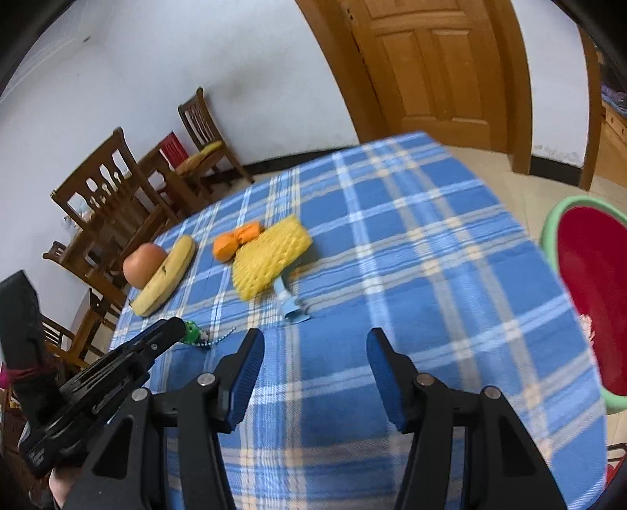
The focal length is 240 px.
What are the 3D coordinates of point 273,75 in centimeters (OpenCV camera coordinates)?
(-23.4, -114.5, 102.9)

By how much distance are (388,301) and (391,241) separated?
58 millimetres

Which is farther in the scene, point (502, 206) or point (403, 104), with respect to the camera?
point (403, 104)

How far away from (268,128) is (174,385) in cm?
164.4

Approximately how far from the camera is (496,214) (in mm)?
164

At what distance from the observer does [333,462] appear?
0.356 feet

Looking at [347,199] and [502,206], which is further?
[347,199]

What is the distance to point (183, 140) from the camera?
5.616ft

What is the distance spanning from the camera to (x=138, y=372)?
9.8 centimetres

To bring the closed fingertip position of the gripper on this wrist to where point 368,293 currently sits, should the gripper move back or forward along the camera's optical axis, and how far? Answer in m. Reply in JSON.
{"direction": "forward", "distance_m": 0.043}

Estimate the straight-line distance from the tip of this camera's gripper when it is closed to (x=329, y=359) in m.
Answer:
0.033

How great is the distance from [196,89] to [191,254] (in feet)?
5.843

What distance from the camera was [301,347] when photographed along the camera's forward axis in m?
0.167

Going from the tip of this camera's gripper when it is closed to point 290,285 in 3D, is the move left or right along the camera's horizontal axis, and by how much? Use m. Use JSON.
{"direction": "left", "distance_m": 0.022}

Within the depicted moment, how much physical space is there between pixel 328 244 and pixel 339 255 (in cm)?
1.9

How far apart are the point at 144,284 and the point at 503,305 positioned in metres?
0.405

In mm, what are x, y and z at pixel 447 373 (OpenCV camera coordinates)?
(78, 59, 117)

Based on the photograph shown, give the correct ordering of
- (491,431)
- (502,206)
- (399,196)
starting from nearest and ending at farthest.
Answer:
(491,431)
(502,206)
(399,196)

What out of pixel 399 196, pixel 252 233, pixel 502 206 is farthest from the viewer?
pixel 252 233

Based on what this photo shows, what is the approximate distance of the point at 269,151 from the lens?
1594mm

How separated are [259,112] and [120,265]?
4.078 ft

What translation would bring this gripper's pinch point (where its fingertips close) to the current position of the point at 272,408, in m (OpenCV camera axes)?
(-0.030, 0.056, 0.015)

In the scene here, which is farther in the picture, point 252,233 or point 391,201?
point 252,233

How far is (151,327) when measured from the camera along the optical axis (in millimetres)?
169

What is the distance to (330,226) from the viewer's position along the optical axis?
23.5 cm

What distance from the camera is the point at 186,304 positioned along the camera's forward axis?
0.253 m

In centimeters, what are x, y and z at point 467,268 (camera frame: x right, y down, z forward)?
(11.2, -0.3, 15.0)
